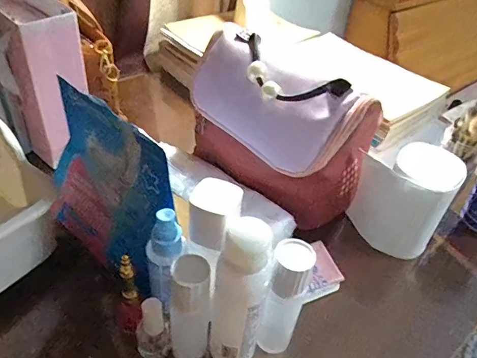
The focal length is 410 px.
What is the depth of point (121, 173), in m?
0.393
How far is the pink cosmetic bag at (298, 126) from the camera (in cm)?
52.7
